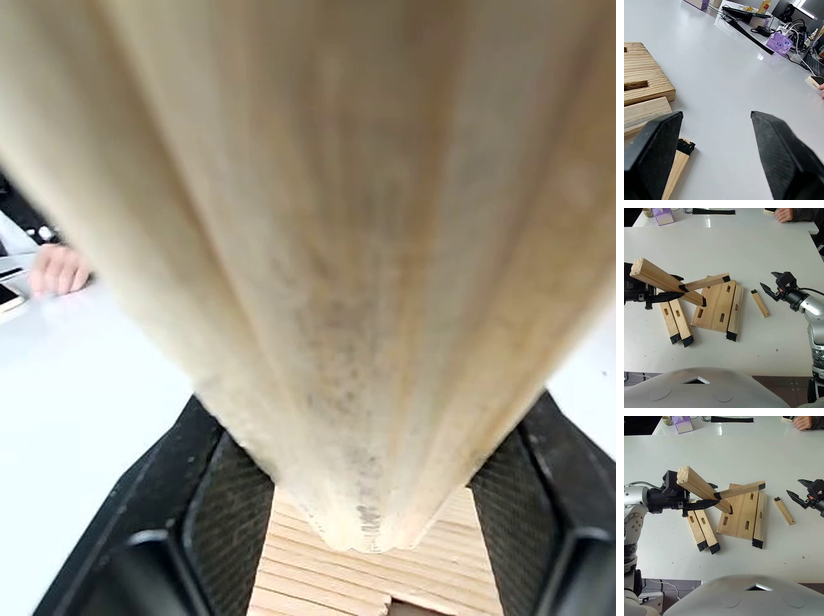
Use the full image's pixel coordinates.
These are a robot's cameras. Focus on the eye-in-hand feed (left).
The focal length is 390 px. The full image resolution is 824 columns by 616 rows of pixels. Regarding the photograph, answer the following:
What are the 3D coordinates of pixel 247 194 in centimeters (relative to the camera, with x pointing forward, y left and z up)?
(4.0, 0.6, 1.1)

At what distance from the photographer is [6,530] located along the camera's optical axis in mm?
352

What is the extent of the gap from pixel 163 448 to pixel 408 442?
0.04 m

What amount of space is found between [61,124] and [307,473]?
60mm

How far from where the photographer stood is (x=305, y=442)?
6.3 centimetres

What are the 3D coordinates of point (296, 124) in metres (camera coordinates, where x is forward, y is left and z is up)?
(0.036, 0.001, 0.016)

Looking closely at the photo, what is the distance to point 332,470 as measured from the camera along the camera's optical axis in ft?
0.22

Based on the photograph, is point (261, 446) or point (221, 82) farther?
point (261, 446)

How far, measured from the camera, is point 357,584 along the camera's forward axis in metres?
0.21

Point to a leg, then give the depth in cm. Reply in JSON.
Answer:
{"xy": [348, 257], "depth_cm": 4.1}

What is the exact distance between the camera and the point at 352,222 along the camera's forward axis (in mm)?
39

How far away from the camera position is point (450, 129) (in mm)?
34

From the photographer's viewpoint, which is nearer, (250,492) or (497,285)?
(497,285)

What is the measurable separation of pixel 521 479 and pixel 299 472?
1.50 inches

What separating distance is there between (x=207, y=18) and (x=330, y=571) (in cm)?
26.2

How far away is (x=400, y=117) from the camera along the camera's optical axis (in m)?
0.03

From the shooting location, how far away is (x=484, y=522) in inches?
2.73
